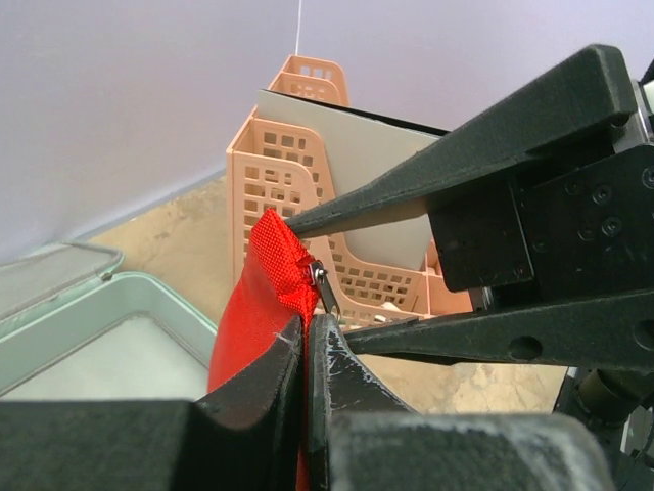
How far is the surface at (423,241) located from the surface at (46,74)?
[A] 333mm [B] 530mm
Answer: B
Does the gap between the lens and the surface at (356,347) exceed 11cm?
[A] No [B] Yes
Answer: B
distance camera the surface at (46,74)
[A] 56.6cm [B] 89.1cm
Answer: A
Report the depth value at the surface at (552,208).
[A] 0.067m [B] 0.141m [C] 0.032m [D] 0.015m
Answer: B
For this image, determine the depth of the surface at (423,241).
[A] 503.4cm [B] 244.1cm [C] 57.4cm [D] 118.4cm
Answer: C
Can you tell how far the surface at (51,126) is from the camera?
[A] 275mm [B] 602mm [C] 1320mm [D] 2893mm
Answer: B
